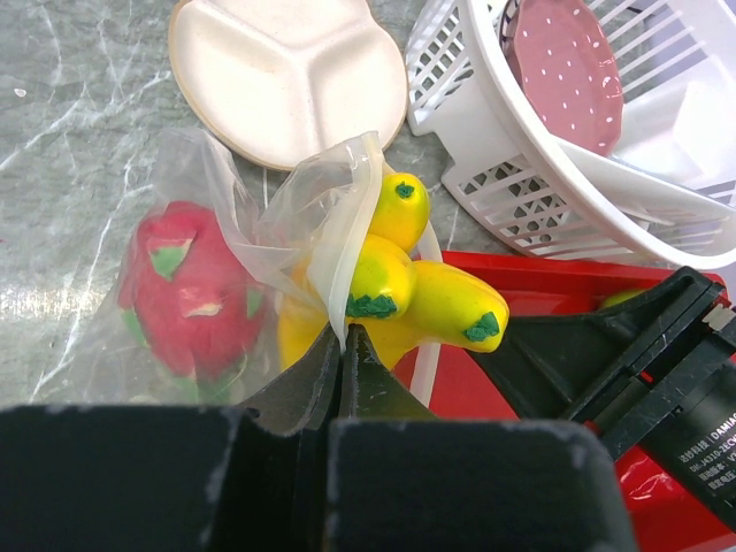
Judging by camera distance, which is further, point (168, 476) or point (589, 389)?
point (589, 389)

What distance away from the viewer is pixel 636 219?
43.8 cm

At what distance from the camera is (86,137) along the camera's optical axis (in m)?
0.341

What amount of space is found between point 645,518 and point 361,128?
49.5 cm

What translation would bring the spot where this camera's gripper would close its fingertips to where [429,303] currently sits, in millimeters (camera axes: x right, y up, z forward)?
(28, 9, 7)

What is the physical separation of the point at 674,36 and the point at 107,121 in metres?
0.590

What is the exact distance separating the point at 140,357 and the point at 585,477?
357 millimetres

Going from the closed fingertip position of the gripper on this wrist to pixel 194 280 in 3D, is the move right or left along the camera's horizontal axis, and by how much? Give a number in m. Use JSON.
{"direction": "left", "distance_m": 0.099}

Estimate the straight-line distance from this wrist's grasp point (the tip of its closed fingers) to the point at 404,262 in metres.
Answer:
0.031

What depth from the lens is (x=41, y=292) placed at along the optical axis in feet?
1.031

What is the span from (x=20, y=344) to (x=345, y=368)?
1.013ft

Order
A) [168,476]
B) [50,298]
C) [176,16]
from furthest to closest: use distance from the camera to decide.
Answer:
[176,16], [50,298], [168,476]

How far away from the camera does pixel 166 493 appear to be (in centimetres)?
3.0

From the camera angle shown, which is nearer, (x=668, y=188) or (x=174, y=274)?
(x=174, y=274)

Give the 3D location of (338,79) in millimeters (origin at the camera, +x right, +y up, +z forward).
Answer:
(-26, 187, 421)

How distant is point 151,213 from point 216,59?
0.471ft

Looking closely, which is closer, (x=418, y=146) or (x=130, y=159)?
(x=130, y=159)

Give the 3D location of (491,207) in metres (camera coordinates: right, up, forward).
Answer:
(0.122, 0.070, 0.439)

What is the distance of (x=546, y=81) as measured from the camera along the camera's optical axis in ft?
1.556

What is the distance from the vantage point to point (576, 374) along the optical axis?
21.4 centimetres

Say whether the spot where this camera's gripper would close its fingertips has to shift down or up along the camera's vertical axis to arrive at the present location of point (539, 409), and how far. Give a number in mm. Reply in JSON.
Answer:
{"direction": "down", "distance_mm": 47}

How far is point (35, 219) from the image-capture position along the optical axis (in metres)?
0.319

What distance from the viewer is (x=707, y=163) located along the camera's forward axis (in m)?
0.515

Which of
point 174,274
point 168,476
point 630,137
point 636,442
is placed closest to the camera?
point 168,476

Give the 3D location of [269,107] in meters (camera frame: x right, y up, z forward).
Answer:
(-0.084, 0.148, 0.388)

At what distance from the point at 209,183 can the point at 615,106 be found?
477mm

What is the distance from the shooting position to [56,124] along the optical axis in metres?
0.334
